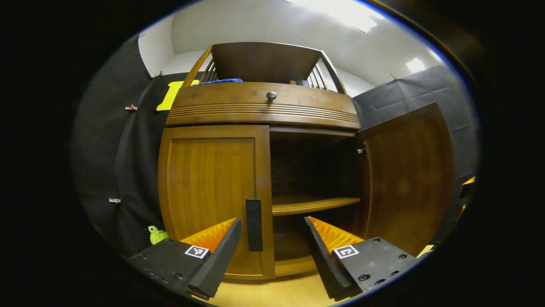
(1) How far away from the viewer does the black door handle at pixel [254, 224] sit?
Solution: 249 millimeters
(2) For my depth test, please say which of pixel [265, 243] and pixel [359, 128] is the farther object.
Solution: pixel [359, 128]
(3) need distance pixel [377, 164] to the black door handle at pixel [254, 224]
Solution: 351 millimeters
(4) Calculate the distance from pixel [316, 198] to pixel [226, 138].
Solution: 356 millimeters
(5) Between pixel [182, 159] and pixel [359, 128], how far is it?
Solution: 510 millimeters
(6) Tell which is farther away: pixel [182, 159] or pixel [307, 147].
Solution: pixel [307, 147]
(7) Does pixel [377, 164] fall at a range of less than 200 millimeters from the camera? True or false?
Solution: false
